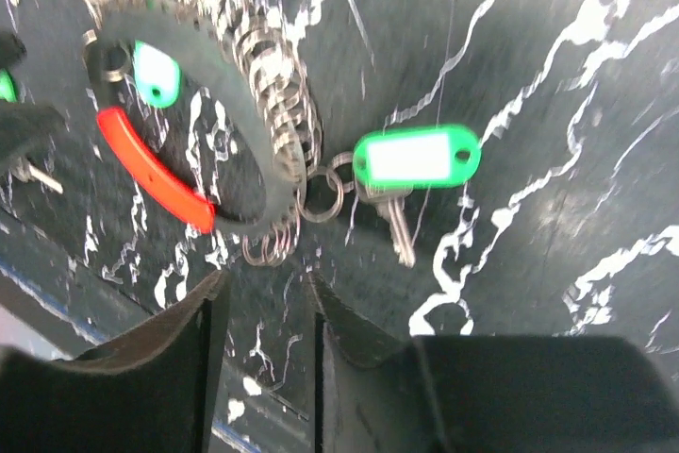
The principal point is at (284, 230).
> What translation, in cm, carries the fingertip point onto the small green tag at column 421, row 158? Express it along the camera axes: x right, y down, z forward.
6.1, -4.6, 1.0
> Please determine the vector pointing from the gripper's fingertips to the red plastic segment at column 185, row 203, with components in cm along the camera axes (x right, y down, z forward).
-4.5, -3.2, 6.7
